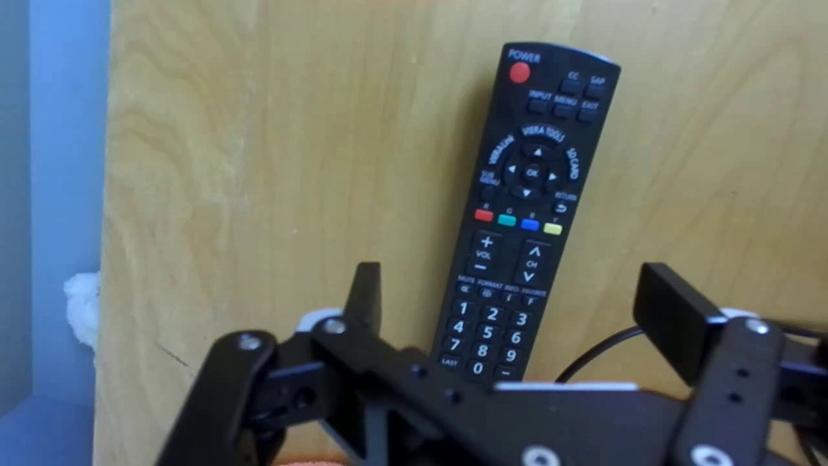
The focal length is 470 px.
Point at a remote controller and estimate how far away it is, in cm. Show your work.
Position in the image: (517, 214)
Edges: (467, 201), (569, 229)
Span in pixels = sqrt((569 - 467)**2 + (229 - 201)**2) = 106 px
Actual span ~ 4.8 cm
Distance from the camera = focal length * actual span / span in pixels = 470 * 4.8 / 106 = 21.3 cm
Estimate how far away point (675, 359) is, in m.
0.136
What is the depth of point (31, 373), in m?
0.566
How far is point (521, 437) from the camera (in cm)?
7.3
